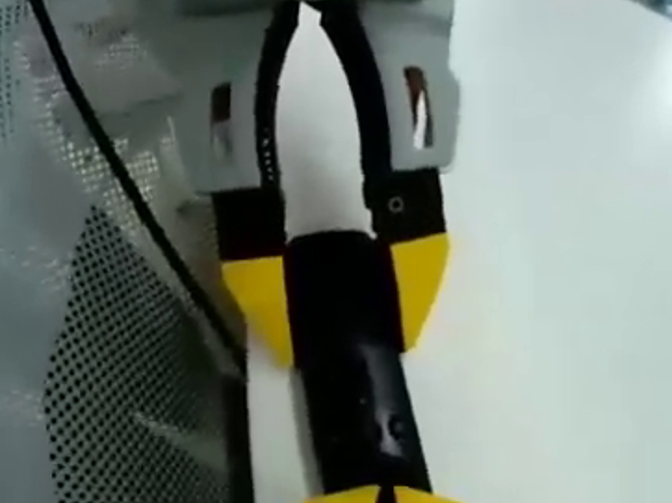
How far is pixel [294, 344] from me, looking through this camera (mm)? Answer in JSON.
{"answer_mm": 146}
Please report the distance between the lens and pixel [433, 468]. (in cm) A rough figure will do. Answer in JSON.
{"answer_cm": 13}
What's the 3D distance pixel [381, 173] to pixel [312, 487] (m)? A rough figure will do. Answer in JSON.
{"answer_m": 0.11}
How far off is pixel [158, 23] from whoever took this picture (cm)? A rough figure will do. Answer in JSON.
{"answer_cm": 9}
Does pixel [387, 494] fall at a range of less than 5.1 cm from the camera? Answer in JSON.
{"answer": false}
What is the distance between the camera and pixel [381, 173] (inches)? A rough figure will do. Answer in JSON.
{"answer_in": 5}
